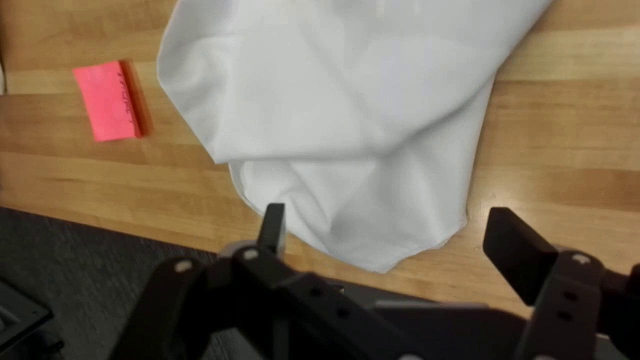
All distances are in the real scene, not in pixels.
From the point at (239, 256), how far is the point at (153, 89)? 11.9 in
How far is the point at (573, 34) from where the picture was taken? 8.0 in
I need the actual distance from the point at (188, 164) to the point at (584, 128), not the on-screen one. 13.1 in
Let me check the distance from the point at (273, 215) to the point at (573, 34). 7.6 in
